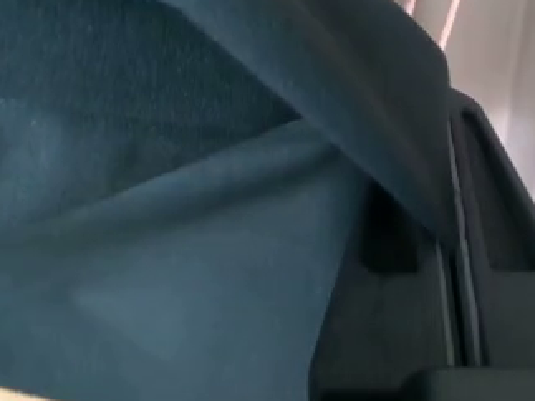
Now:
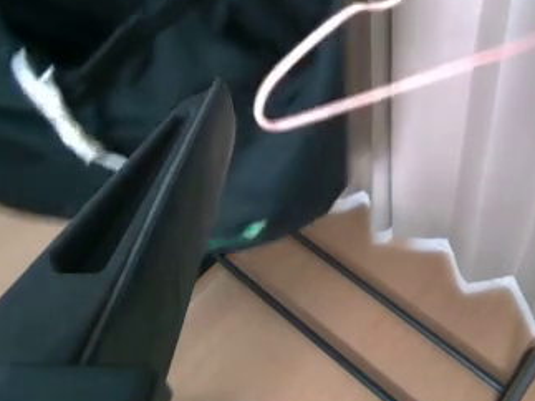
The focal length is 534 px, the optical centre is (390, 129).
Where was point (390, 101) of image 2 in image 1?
hidden
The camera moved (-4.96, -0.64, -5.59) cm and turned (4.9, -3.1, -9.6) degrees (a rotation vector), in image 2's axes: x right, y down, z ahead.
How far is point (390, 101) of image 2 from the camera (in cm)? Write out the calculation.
Match in image 1: hidden, so can't triangulate
Estimated depth ≈ 100.9 cm
